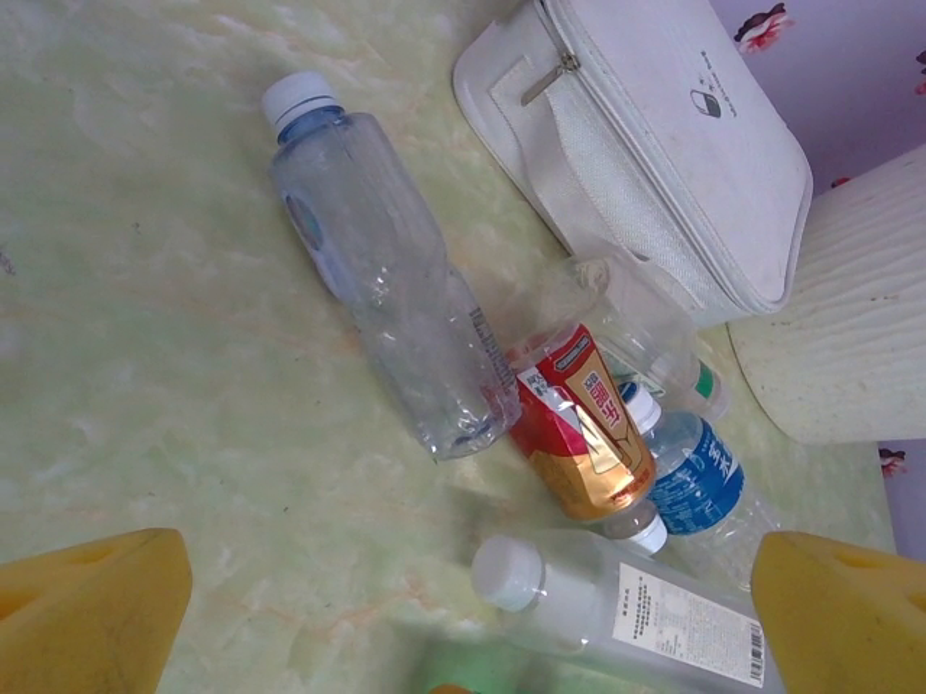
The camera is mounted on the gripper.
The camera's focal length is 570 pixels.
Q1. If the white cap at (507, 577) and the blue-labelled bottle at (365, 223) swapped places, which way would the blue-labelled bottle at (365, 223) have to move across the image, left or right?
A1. right

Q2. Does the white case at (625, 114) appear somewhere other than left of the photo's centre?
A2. yes

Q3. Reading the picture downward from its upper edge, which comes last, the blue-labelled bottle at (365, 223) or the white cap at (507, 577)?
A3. the white cap

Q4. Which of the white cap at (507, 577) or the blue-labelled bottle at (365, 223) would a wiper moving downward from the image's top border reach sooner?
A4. the blue-labelled bottle

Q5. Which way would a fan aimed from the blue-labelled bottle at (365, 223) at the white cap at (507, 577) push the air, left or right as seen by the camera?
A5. right

